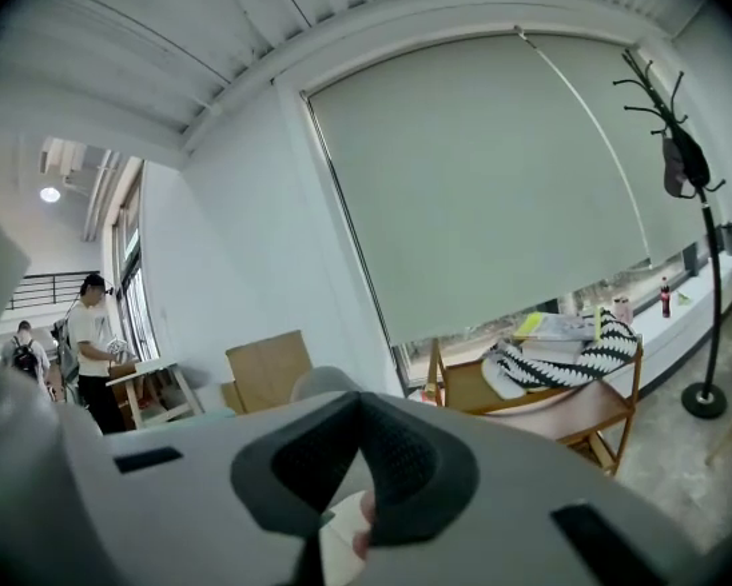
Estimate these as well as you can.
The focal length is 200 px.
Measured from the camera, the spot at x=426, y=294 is 974 mm away.
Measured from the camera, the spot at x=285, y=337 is 978 mm away.
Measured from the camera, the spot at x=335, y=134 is 1015 mm away.
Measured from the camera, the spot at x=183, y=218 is 1214 mm away.
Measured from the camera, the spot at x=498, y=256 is 863 mm away.
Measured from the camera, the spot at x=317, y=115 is 1032 mm away.
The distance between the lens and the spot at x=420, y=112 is 876 mm.
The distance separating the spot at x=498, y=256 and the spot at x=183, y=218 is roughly 2157 mm.
